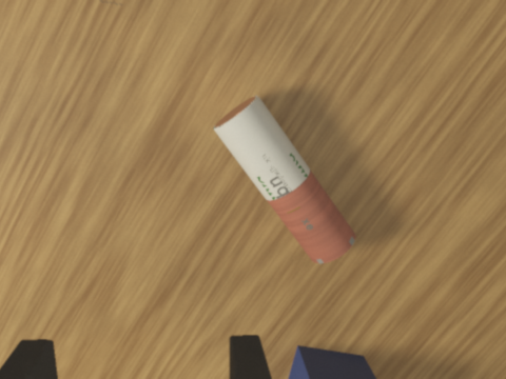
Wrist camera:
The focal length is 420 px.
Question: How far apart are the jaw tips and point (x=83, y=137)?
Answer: 112 millimeters

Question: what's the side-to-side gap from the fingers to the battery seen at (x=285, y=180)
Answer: right 44 millimeters

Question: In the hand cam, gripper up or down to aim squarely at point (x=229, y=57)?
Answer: up

